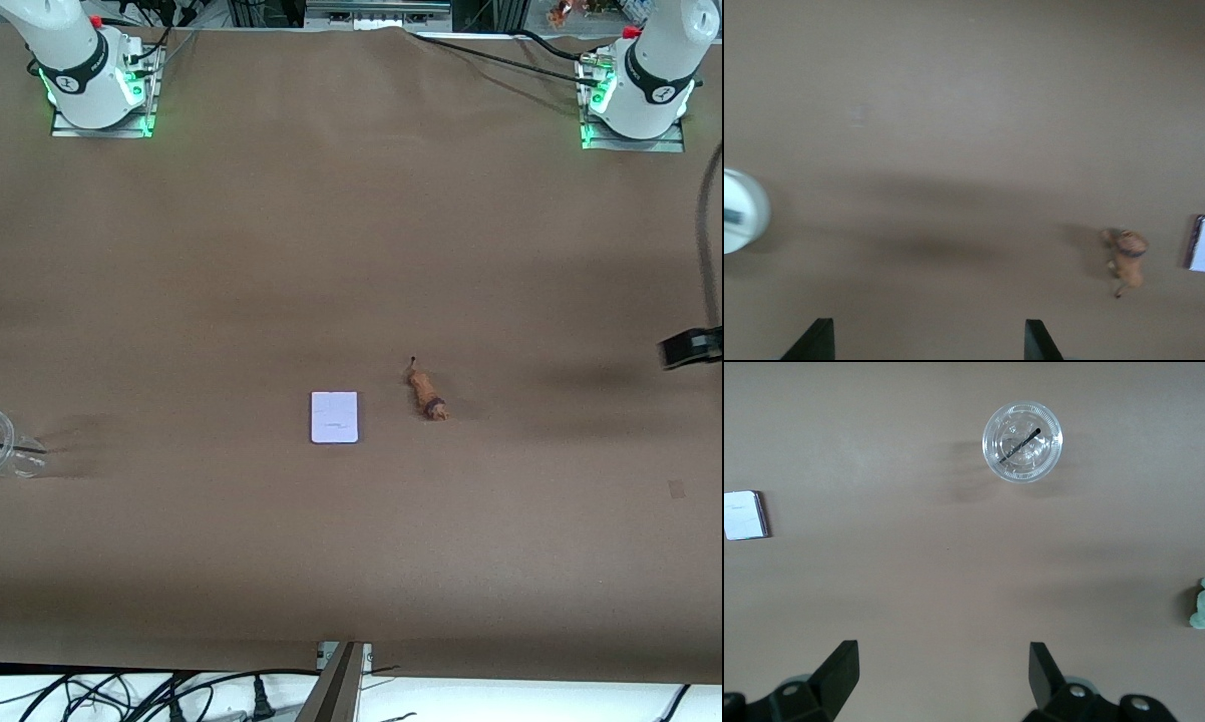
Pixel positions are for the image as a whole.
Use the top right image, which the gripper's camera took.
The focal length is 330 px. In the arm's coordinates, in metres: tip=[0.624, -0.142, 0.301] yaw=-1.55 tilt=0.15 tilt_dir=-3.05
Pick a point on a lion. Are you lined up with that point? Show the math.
Lion: at (1128, 255)
Spot straight below the gripper: (941, 196)
Offset right in the image ≈ 0.250 m
Offset up in the image ≈ -0.073 m
Image right, in the arm's axes = (cos(yaw), sin(yaw)) = (cos(-1.55), sin(-1.55)) = (0.021, -1.000)
Image up, in the arm's axes = (-sin(yaw), cos(yaw)) = (1.000, 0.021)
Move = offset right × image right + offset up × image up = 0.250 × (0.021, -1.000) + (-0.073) × (1.000, 0.021) = (-0.068, -0.252) m
Goal = tip + move = (0.624, -0.142) + (-0.068, -0.252) = (0.556, -0.394) m
Distance to move = √((-0.068)² + (-0.252)²) = 0.261 m
Lined up (within 0.02 m)? 0.261 ≥ 0.02, so no
